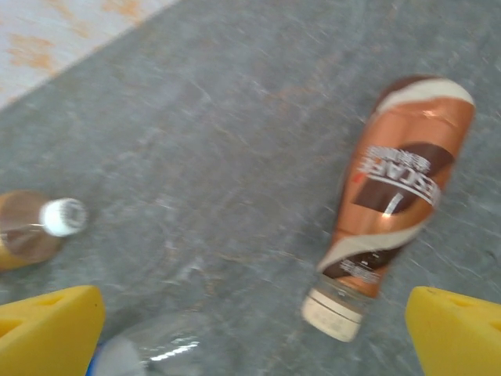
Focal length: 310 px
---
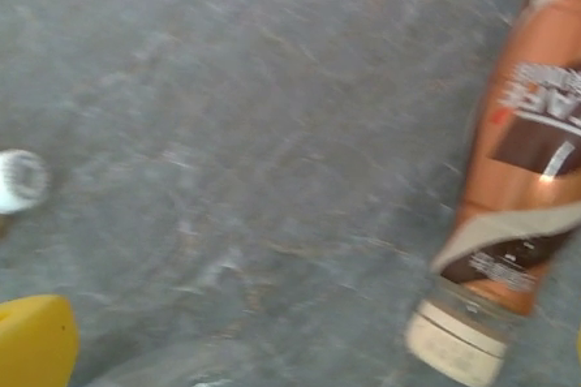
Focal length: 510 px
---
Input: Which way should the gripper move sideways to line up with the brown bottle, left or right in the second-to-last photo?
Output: right
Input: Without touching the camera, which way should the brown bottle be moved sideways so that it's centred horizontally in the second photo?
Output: left
